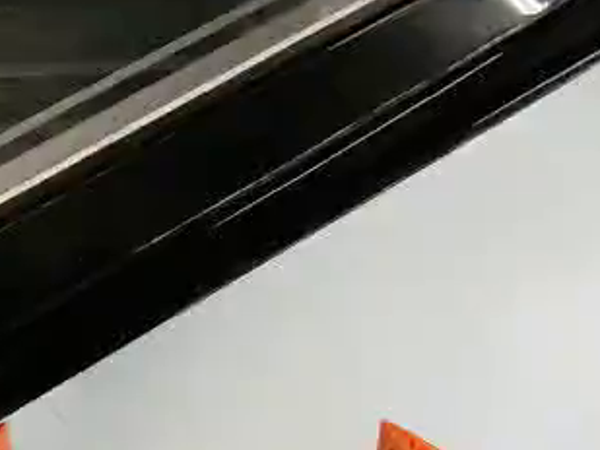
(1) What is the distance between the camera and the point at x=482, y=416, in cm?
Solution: around 112.1 cm
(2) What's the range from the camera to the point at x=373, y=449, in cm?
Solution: around 100.0 cm
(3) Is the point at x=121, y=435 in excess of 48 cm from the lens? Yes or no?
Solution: yes
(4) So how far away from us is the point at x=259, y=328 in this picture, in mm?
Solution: around 926 mm
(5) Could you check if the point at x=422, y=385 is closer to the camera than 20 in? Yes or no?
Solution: no
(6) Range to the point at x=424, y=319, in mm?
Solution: around 1077 mm
